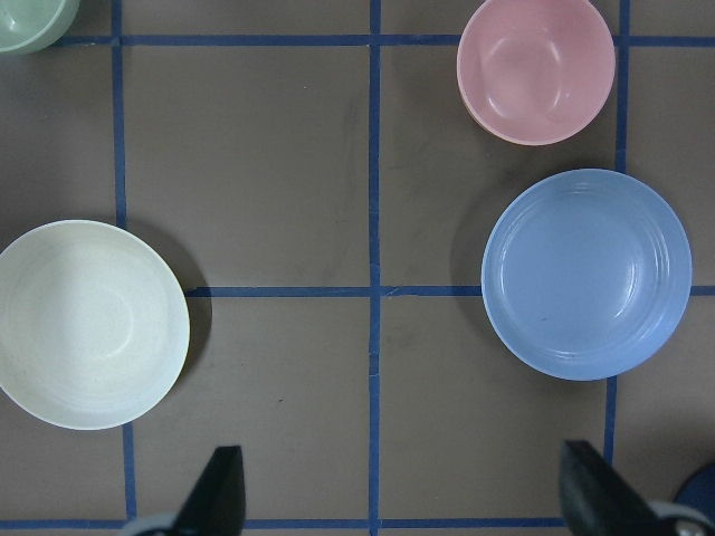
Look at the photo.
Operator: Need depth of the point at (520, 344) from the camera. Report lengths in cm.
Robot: 50.5cm
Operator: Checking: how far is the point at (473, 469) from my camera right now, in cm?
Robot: 52.8cm
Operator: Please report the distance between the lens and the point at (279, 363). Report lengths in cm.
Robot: 51.7cm
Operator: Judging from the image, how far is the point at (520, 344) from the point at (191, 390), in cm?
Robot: 32.7cm
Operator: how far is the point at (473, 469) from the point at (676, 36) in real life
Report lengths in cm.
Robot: 46.9cm
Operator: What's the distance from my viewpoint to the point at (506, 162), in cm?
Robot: 50.4cm
